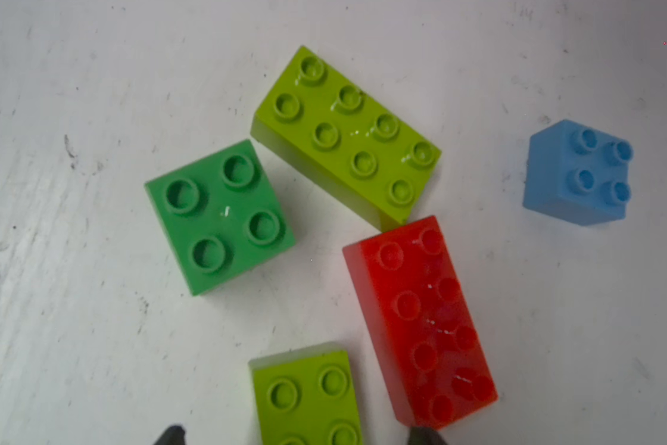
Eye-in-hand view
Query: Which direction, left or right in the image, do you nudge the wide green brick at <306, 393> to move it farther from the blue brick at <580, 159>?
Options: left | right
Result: left
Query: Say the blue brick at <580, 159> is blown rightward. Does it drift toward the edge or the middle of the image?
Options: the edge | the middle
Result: the edge
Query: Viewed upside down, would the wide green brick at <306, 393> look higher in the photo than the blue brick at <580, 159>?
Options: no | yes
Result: yes
